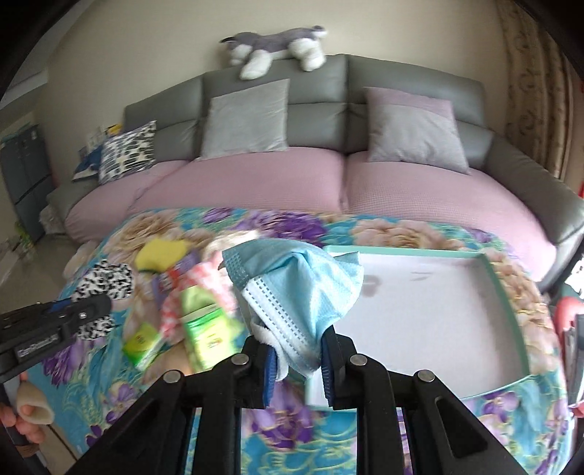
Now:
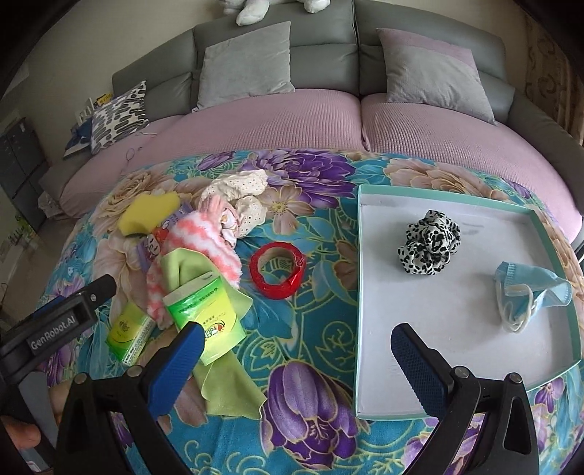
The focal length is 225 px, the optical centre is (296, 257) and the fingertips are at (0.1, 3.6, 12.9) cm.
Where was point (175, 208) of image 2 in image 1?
[184, 254]
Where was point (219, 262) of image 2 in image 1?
[221, 298]
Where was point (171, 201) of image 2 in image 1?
[181, 248]
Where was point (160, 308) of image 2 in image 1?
[171, 329]
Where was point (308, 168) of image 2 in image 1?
[291, 229]
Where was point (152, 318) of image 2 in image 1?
[164, 336]
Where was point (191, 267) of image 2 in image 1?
[202, 299]
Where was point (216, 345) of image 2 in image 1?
[213, 356]
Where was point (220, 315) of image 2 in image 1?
[219, 334]
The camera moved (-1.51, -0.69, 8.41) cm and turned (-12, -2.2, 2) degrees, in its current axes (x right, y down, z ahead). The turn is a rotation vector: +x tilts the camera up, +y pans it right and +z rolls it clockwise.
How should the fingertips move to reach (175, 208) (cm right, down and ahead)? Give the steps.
Same point in image 1: (184, 254)
Lens distortion: too large to triangulate
Depth by eye ~ 28.1 cm
Right of the camera ~ -17.2 cm
Down from the camera ~ -7.1 cm
Offset = (right, down, depth) - fingertips = (-17.2, -7.1, 28.1) - (0.1, 3.6, 12.9) = (-17.3, -10.7, 15.2) cm
Would closing now pinch that exact spot? no
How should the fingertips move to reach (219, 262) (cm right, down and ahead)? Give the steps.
Same point in image 1: (221, 298)
Lens distortion: too large to triangulate
Depth by eye ~ 17.4 cm
Right of the camera ~ -6.2 cm
Down from the camera ~ 0.3 cm
Offset = (right, down, depth) - fingertips = (-6.2, 0.3, 17.4) - (0.1, 3.6, 12.9) = (-6.3, -3.3, 4.5) cm
Would closing now pinch that exact spot? no
